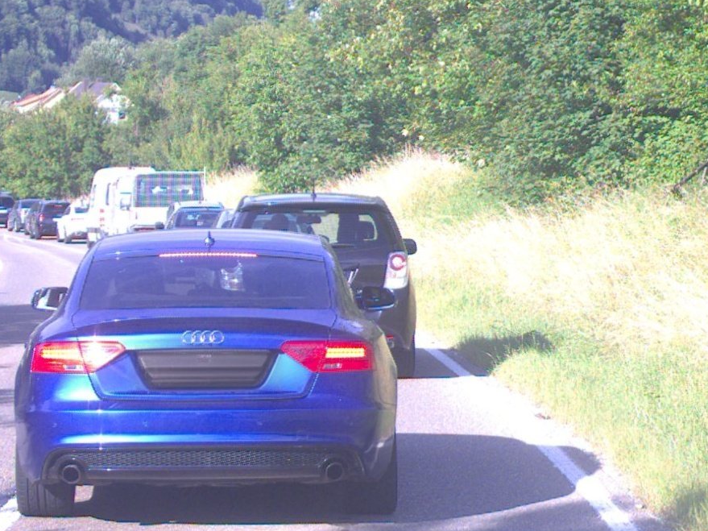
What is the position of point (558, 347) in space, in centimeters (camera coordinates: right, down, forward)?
(199, 79, 2677)

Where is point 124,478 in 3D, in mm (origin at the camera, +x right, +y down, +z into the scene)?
(-1026, 945, 12428)

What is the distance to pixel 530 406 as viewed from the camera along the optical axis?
68.0ft

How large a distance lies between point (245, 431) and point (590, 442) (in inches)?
237

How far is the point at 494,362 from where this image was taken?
26.7 m

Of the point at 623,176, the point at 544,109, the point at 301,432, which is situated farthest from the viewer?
the point at 544,109

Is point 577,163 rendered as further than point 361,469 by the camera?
Yes

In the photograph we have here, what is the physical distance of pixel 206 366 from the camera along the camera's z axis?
1238cm

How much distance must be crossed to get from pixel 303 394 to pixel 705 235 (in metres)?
24.3

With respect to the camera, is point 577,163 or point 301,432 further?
point 577,163

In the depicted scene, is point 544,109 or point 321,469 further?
point 544,109

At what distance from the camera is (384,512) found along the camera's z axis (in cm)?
1304

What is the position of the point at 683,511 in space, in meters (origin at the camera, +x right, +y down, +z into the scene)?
(1.63, 1.21, 13.61)

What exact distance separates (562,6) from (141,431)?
39.1m

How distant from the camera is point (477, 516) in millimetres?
13689

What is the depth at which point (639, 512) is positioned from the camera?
542 inches

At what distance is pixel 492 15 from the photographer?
185ft

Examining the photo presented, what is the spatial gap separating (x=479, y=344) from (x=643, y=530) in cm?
1608

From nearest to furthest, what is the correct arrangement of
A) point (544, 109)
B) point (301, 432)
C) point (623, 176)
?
point (301, 432) < point (623, 176) < point (544, 109)

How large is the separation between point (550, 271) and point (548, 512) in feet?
76.0

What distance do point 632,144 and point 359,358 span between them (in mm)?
38917

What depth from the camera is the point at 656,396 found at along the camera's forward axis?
782 inches

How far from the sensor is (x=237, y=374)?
40.8 feet
